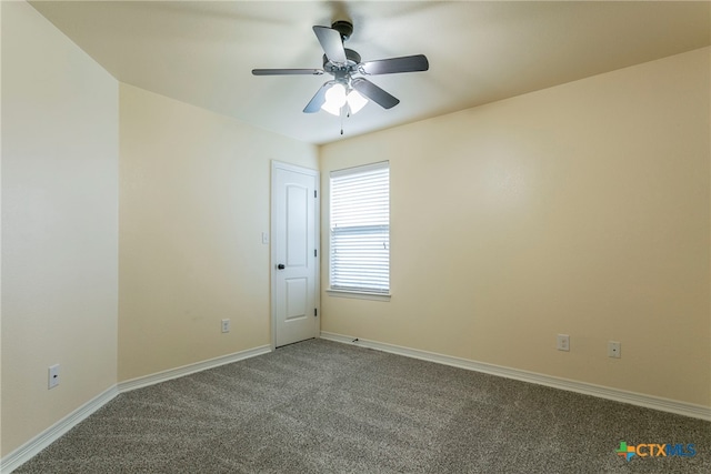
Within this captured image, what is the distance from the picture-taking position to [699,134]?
2.24 m

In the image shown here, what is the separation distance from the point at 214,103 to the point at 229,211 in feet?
3.32

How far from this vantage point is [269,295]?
12.3 ft

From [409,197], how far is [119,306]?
2779 mm

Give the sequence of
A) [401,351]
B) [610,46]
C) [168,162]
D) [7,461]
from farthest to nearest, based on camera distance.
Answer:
[401,351]
[168,162]
[610,46]
[7,461]

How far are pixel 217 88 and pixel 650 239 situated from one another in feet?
11.4

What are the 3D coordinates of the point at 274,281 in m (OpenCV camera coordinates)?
(-0.91, 0.50, 3.79)

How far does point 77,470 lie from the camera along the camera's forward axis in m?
1.72

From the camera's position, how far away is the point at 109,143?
8.32 feet

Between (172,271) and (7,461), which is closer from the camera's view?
(7,461)

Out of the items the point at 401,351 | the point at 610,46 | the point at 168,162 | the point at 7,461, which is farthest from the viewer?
the point at 401,351

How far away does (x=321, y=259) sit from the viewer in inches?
171

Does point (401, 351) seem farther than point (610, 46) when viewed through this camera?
Yes

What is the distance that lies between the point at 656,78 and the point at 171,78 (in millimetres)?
3551

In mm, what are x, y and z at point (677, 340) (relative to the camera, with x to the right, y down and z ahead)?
(2192, 704, 2295)

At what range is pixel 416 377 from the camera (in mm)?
2939

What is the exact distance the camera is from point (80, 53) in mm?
2232

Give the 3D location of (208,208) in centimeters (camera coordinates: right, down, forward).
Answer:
(-141, -28, 322)

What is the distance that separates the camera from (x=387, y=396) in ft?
8.42

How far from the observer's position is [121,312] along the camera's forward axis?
8.68 feet

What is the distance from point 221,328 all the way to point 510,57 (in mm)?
3356

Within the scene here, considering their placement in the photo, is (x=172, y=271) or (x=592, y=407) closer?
(x=592, y=407)

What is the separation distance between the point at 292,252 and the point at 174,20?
8.30 feet
